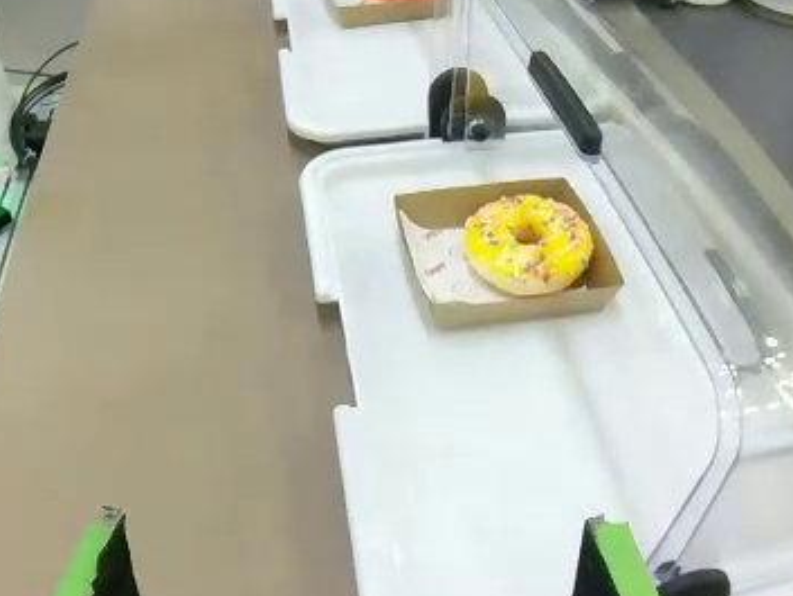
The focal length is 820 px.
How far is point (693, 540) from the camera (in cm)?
33.2
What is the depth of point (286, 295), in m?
0.61
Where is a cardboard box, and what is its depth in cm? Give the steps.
Location: (436, 210)
Opposite edges: (408, 263), (604, 240)
Size in the image = √((604 − 408)² + (263 − 240)²) = 197 px
True size ≈ 14.8 cm
Depth = focal length × true size ÷ size in the image = 820 × 14.8 ÷ 197 = 61.6 cm
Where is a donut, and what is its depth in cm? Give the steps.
Location: (526, 244)
Opposite edges: (466, 245), (591, 245)
Size in the image = 591 − 466 = 125 px
True size ≈ 9.2 cm
Depth = focal length × true size ÷ size in the image = 820 × 9.2 ÷ 125 = 60.4 cm
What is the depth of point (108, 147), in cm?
77.9
